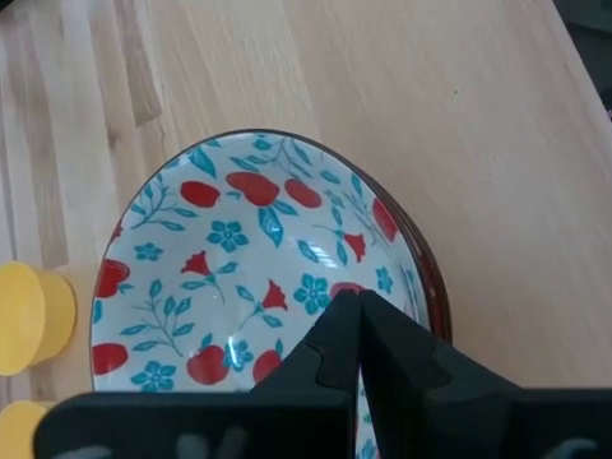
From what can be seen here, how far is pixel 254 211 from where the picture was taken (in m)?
0.152

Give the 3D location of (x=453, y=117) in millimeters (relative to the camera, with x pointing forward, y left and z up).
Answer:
(179, -64, 49)

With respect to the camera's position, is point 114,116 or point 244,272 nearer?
point 244,272

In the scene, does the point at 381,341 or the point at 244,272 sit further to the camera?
the point at 244,272

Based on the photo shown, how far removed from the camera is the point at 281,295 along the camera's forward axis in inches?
6.40

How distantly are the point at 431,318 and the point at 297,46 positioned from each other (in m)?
0.169

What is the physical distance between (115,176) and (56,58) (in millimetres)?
206

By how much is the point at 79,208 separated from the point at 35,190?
88mm

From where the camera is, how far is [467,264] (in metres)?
0.169

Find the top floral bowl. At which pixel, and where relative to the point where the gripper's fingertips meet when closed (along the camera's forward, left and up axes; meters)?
(291, 300), offset (0.053, 0.019, -0.008)

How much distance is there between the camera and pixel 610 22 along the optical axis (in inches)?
24.29

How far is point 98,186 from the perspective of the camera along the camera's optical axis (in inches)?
18.87

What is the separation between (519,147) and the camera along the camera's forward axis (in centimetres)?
16.6

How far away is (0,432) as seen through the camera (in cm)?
42.9

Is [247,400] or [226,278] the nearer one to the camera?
[247,400]

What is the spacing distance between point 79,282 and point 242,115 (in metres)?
0.355

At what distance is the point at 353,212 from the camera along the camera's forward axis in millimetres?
125

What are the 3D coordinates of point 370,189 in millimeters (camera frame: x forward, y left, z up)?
(107, -17, 10)
